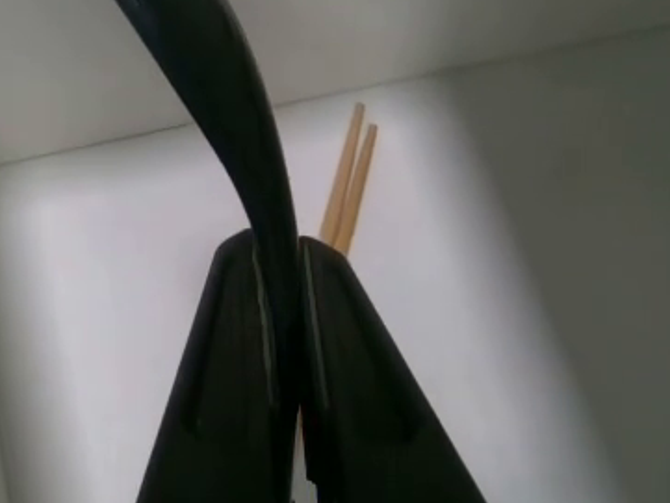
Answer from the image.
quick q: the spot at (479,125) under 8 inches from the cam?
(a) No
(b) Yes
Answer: a
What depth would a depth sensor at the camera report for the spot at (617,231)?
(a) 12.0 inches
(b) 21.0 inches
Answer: a
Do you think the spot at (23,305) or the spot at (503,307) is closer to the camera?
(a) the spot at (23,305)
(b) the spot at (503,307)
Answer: a
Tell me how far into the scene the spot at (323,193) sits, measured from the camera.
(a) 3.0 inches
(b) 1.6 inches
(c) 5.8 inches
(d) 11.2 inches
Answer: d
